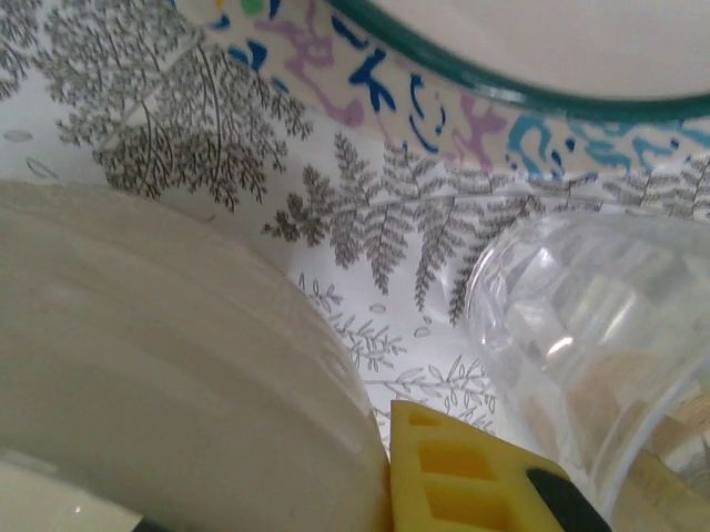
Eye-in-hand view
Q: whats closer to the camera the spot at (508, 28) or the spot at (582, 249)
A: the spot at (508, 28)
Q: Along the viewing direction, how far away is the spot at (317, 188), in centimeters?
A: approx. 11.8 cm
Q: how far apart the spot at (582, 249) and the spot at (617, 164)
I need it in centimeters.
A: approx. 2.8 cm
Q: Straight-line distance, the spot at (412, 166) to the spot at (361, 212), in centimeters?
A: approx. 1.9 cm
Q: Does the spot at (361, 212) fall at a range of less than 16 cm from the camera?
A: yep
